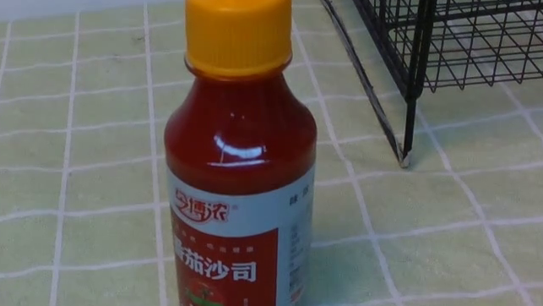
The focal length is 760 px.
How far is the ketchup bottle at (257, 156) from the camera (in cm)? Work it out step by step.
Real span ≈ 4.7 cm
Edges: (166, 156), (314, 156)
Span in the image = 314 - 166 = 148 px
Depth = focal length * real span / span in the image = 760 * 4.7 / 148 = 24.1 cm
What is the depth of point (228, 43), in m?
0.214
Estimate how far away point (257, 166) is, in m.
0.233
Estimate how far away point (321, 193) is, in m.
0.368
